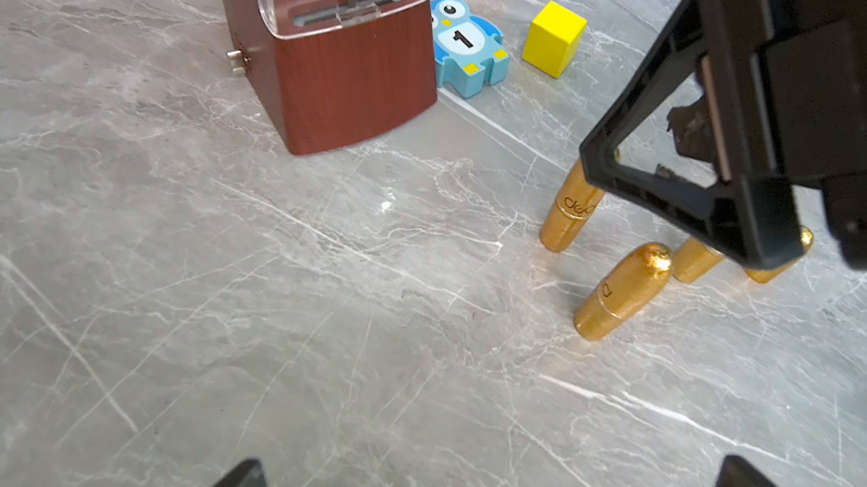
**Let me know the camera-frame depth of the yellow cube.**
29.8 centimetres

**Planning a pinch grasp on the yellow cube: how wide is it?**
3.3 centimetres

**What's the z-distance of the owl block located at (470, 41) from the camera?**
29.2 centimetres

